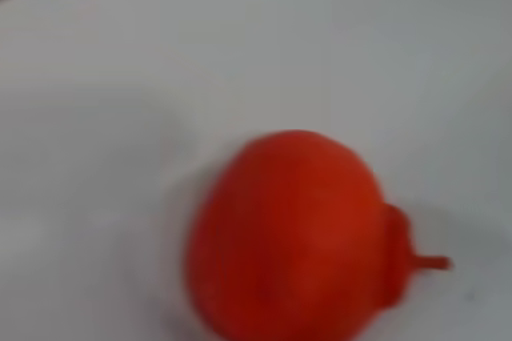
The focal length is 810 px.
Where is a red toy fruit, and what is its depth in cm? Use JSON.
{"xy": [300, 252], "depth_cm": 26.6}
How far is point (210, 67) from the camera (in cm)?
35.1
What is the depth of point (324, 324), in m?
0.27
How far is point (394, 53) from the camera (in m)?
0.36
